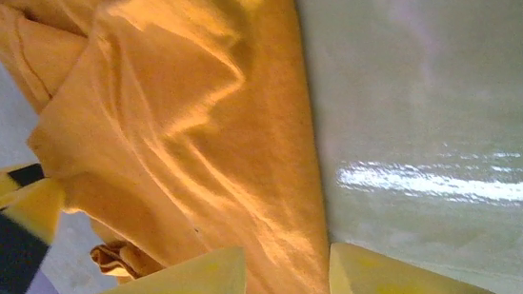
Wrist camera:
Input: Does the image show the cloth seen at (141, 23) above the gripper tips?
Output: Yes.
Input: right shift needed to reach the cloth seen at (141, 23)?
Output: no
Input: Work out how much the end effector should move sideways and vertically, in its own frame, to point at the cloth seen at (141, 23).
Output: It's 2.2 in left and 1.8 in up in the gripper's frame.
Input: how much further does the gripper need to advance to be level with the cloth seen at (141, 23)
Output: Roughly 3.0 in ahead of the tips.
